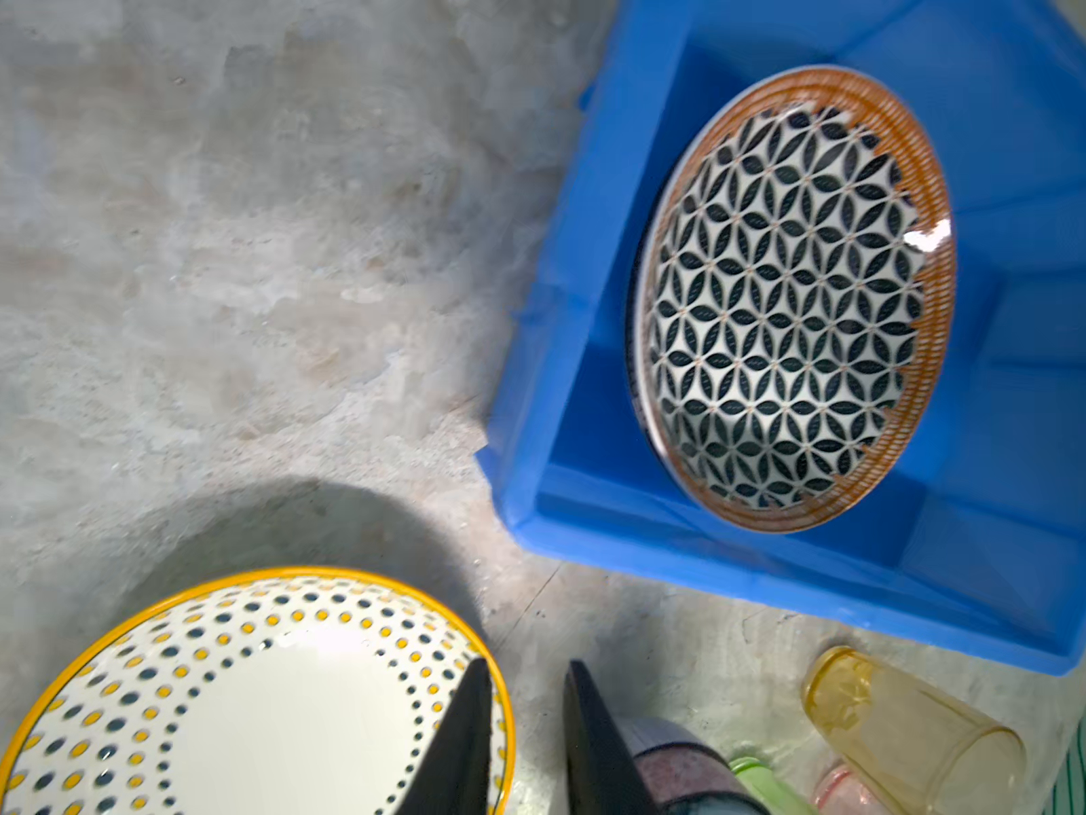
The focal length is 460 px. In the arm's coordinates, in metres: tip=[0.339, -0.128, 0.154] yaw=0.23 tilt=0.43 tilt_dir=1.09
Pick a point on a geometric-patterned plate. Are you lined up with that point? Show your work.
Geometric-patterned plate: at (265, 694)
Going straight down, the gripper lands at: (437, 481)
Error right in the picture ≈ -0.084 m
Error up in the picture ≈ -0.089 m
Picture right, in the arm's axes = (cos(yaw), sin(yaw)) = (cos(0.23), sin(0.23)) = (0.974, 0.228)
Picture up, in the arm's axes = (-sin(yaw), cos(yaw)) = (-0.228, 0.974)
Move = error right · picture right + error up · picture up = -0.084 · (0.974, 0.228) + (-0.089) · (-0.228, 0.974) = (-0.062, -0.106) m
Goal = tip + move = (0.339, -0.128) + (-0.062, -0.106) = (0.277, -0.234) m
Length of the move = √((-0.062)² + (-0.106)²) = 0.123 m
Lined up (within 0.02 m)? 0.123 ≥ 0.02, so no
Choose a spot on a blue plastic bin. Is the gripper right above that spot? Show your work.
Blue plastic bin: at (971, 562)
Going straight down, the gripper lands at: (437, 481)
Error right in the picture ≈ 0.344 m
Error up in the picture ≈ -0.068 m
Picture right, in the arm's axes = (cos(yaw), sin(yaw)) = (cos(0.23), sin(0.23)) = (0.974, 0.228)
Picture up, in the arm's axes = (-sin(yaw), cos(yaw)) = (-0.228, 0.974)
Move = error right · picture right + error up · picture up = 0.344 · (0.974, 0.228) + (-0.068) · (-0.228, 0.974) = (0.351, 0.012) m
Goal = tip + move = (0.339, -0.128) + (0.351, 0.012) = (0.690, -0.116) m
Length of the move = √(0.351² + 0.012²) = 0.351 m
Lined up (within 0.02 m)? 0.351 ≥ 0.02, so no
